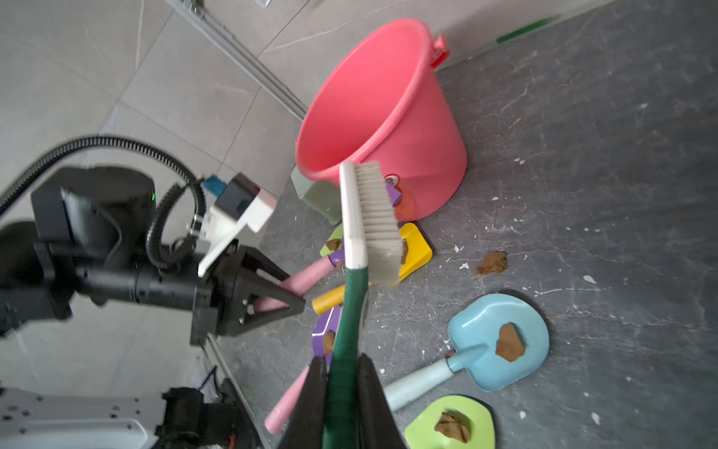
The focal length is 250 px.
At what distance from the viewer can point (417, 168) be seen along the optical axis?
29.4 centimetres

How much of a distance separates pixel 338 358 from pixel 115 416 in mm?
505

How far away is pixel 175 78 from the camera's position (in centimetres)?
65.5

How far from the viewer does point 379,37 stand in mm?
322

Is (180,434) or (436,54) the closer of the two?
(436,54)

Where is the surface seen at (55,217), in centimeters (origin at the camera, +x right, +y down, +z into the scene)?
(-21.3, -0.5, 18.4)

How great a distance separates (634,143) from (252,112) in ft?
2.691

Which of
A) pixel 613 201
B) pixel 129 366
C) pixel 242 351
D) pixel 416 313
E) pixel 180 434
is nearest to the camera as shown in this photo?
pixel 613 201

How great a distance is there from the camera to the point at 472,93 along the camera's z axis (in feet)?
1.359

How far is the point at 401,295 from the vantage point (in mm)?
362

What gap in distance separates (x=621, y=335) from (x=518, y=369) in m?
0.083

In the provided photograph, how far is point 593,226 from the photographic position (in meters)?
0.246

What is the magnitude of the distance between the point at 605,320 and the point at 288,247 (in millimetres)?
556

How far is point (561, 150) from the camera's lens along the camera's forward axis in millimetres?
290

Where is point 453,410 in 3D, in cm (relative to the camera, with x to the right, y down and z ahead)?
(11.5, 18.3, 26.6)

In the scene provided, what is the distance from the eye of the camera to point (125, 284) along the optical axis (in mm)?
222

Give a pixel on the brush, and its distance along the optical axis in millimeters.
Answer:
[373, 217], 127 millimeters

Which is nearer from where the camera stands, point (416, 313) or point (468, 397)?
point (468, 397)
